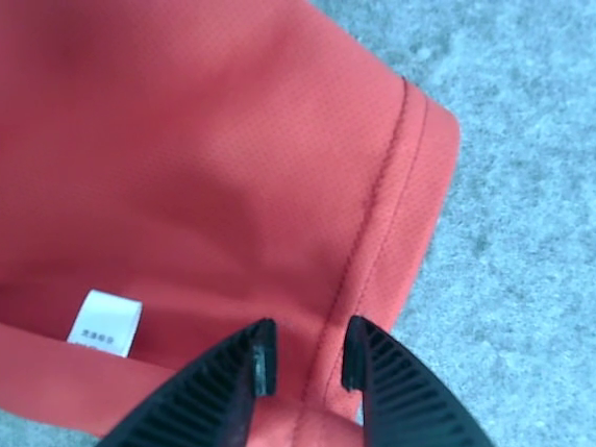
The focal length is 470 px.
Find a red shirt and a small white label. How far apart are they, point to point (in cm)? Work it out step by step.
Red shirt: at (202, 176), depth ≈ 12.9 cm
Small white label: at (105, 323), depth ≈ 13.3 cm
Gap in the image plane ≈ 4.9 cm
Depth gap = 13.3 − 12.9 = 0.4 cm
Distance = √(gap in the image plane² + depth gap²) = √(4.9² + 0.4²) = 4.9 cm
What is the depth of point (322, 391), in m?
0.14
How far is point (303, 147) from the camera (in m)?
0.13
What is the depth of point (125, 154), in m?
0.13
